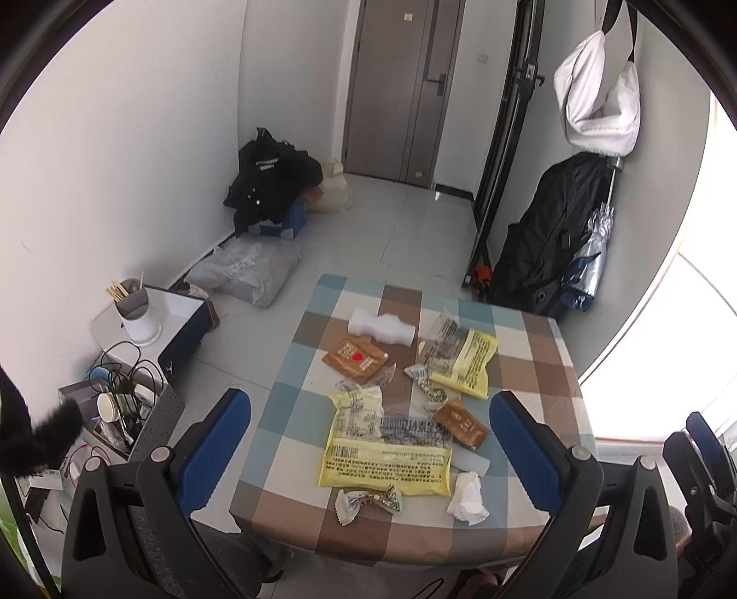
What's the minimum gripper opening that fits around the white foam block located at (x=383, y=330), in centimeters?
Somewhere near 4.0 cm.

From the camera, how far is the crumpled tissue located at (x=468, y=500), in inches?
Looks like 8.7 in.

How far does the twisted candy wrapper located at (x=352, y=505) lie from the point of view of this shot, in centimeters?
Estimated at 21.5 cm.

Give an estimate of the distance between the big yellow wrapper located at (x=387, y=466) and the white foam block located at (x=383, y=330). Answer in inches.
It's about 7.1 in.

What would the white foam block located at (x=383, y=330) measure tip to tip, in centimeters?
My estimate is 9.1 cm.

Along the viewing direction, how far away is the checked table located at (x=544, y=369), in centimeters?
It's about 37.7 cm away.

